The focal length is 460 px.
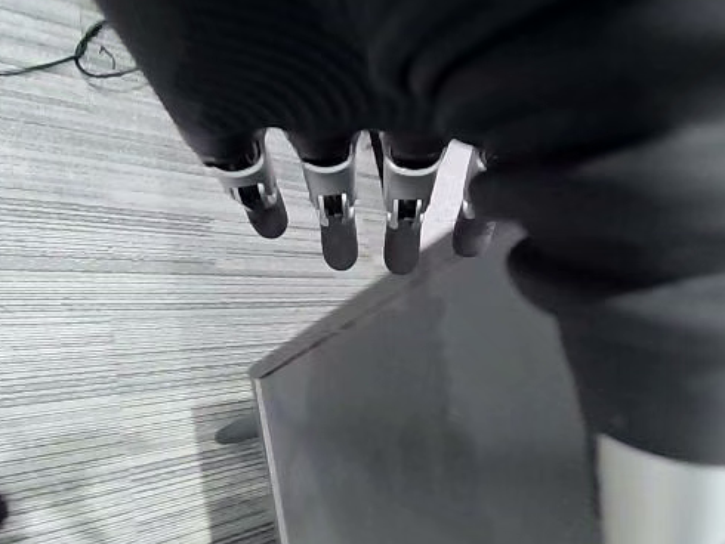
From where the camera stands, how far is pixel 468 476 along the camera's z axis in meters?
0.251

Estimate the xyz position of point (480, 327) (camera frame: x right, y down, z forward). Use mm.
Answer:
(63, 30, 246)

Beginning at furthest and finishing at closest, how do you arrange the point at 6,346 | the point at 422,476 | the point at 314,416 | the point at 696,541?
the point at 6,346 > the point at 314,416 > the point at 422,476 > the point at 696,541

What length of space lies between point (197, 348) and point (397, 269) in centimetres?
53.7

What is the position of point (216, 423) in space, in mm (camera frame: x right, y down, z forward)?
(-201, 209, 626)

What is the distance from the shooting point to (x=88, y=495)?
521mm

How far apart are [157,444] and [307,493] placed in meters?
0.276

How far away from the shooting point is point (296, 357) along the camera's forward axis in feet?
1.357

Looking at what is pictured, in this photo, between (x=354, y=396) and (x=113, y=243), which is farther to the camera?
(x=113, y=243)

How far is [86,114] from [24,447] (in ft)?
1.489

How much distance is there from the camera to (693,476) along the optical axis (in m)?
0.065

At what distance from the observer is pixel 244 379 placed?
2.198 ft

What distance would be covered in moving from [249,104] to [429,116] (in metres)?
0.033

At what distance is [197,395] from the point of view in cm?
62.7

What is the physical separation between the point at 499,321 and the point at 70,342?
55.0 centimetres

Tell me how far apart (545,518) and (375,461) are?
0.439 feet

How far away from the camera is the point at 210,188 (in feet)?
2.493

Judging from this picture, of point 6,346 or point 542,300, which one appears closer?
point 542,300

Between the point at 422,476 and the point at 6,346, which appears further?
the point at 6,346

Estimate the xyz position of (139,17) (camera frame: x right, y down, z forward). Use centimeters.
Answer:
(-3.2, -3.7, 7.3)

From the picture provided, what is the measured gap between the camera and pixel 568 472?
0.671 ft

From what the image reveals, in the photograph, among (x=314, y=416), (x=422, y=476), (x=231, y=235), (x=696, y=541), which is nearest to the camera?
(x=696, y=541)

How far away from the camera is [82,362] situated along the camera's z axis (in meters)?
0.573
